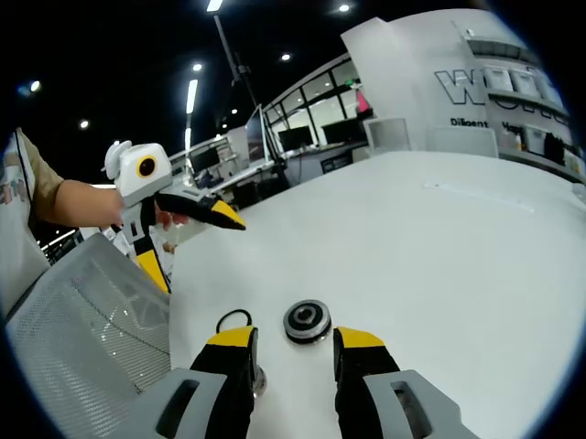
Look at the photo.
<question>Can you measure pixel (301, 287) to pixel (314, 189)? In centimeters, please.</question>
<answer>42.4 cm</answer>
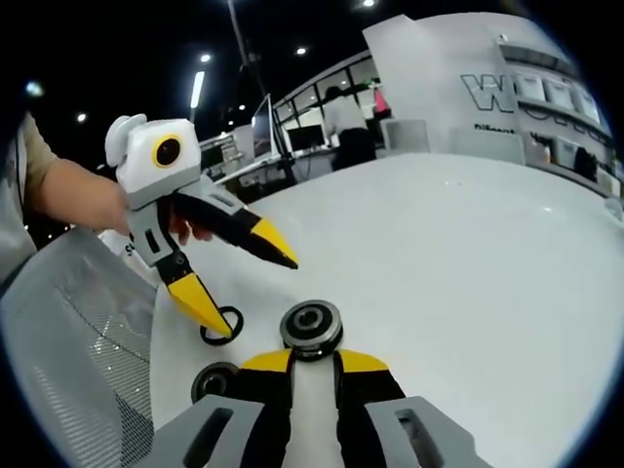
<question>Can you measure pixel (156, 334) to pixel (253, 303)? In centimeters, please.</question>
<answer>13.1 cm</answer>
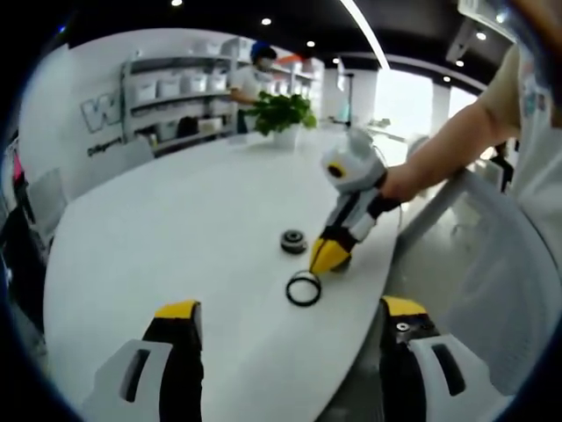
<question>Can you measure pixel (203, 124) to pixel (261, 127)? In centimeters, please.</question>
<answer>171.8 cm</answer>
